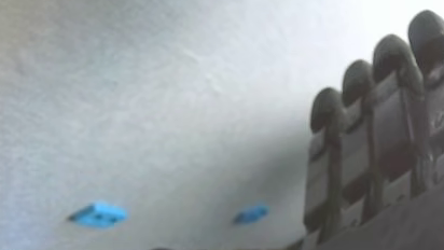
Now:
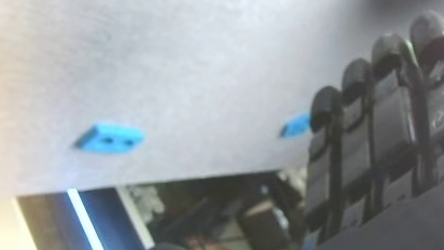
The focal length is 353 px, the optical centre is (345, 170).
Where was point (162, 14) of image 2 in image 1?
[179, 134]
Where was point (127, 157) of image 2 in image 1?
[103, 231]
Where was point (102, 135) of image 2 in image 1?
[97, 212]
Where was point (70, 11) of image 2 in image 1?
[119, 129]
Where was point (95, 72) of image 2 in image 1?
[114, 167]
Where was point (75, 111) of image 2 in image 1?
[85, 192]
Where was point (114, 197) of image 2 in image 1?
out of view
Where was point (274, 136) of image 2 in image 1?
[230, 222]
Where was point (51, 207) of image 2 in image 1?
out of view
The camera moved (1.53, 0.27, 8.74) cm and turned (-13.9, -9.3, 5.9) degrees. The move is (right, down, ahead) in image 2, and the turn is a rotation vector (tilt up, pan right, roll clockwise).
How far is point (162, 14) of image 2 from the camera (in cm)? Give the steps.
Same point in image 1: (179, 134)
Lens distortion: small
With the camera's turn undone = (179, 134) rotated by (13.9, 9.3, -5.9) degrees = (231, 63)
Shift in x = 231 - 162 = 69 px
Pixels from centre = 231 - 345 = -114 px
Depth = (focal length * move right - pixels from centre * move ahead) / shift = (353 * 1.53 - (-114) * 8.74) / 69 = (540.09 - (-996.36)) / 69 = 1536.45 / 69 = 22.3 cm
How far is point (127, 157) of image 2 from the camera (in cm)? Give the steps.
Same point in image 1: (103, 231)
Lens distortion: small
With the camera's turn undone = (103, 231) rotated by (13.9, 9.3, -5.9) degrees = (185, 162)
Shift in x = 185 - 127 = 58 px
Pixels from centre = 185 - 345 = -160 px
Depth = (focal length * move right - pixels from centre * move ahead) / shift = (353 * 1.53 - (-160) * 8.74) / 58 = (540.09 - (-1398.4)) / 58 = 1938.49 / 58 = 33.4 cm
